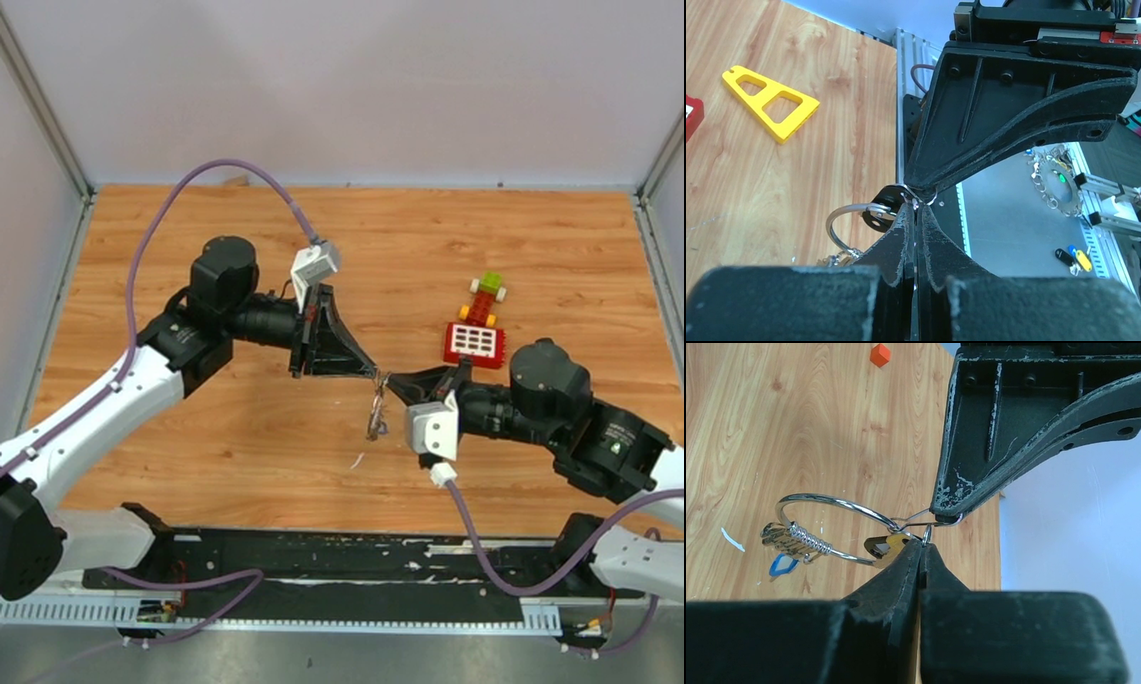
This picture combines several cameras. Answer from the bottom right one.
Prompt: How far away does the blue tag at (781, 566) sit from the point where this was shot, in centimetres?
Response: 37.3 cm

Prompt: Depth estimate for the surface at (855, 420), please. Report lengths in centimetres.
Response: 49.7 cm

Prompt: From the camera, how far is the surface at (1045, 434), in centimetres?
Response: 13.6 cm

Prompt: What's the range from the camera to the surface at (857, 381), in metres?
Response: 0.516 m

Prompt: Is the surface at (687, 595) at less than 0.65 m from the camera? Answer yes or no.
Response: yes

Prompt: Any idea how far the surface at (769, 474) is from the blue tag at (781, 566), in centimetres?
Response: 11.2 cm

